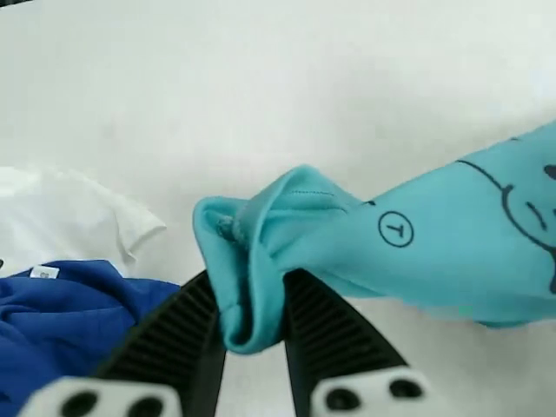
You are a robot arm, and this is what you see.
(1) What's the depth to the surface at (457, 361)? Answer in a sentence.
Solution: The surface at (457, 361) has a depth from the camera of 9.0 in.
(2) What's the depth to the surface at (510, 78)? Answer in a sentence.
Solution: The surface at (510, 78) has a depth from the camera of 10.8 in.
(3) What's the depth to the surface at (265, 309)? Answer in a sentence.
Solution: The surface at (265, 309) has a depth from the camera of 4.3 in.
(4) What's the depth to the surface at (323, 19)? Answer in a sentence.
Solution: The surface at (323, 19) has a depth from the camera of 12.7 in.
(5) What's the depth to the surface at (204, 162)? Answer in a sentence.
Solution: The surface at (204, 162) has a depth from the camera of 11.8 in.
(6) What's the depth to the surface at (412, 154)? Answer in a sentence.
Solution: The surface at (412, 154) has a depth from the camera of 10.6 in.
